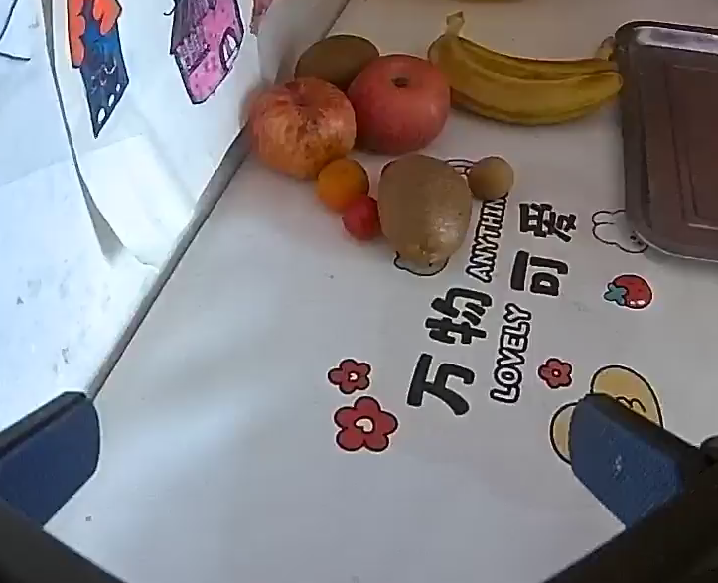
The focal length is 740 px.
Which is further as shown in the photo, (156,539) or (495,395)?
(495,395)

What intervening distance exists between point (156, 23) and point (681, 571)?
13.91 inches

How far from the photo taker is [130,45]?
331 mm

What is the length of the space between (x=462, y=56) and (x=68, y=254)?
33.1 cm

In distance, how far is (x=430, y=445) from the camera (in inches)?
14.12

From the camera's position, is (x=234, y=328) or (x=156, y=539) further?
(x=234, y=328)

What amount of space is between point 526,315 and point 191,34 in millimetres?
247

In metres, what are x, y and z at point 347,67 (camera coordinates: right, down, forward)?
(-0.008, -0.157, 0.499)

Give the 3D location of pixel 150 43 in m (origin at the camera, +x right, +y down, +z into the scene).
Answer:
(-0.106, -0.125, 0.347)

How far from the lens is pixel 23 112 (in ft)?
0.872

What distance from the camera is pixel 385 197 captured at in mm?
421

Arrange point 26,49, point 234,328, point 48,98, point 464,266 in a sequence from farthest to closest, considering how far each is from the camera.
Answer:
point 464,266 > point 234,328 > point 48,98 > point 26,49

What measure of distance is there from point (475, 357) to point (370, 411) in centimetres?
6.6

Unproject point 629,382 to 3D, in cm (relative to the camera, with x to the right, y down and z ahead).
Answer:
(14.7, 5.2, 38.1)

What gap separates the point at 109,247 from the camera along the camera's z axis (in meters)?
0.360

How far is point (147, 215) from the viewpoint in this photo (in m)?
0.361

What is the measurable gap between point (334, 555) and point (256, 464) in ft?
0.198

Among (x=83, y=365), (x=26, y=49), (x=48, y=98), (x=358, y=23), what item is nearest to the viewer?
(x=26, y=49)

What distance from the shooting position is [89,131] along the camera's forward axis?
317mm

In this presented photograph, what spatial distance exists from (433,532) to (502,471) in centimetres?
4.7

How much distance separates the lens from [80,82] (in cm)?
29.9

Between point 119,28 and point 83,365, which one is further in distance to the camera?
point 83,365

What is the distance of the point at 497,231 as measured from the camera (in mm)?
456
